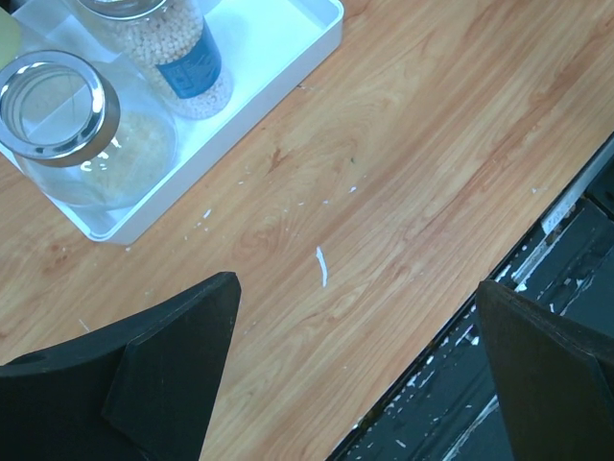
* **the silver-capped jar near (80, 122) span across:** 3.8in
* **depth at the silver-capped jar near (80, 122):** 9.6in
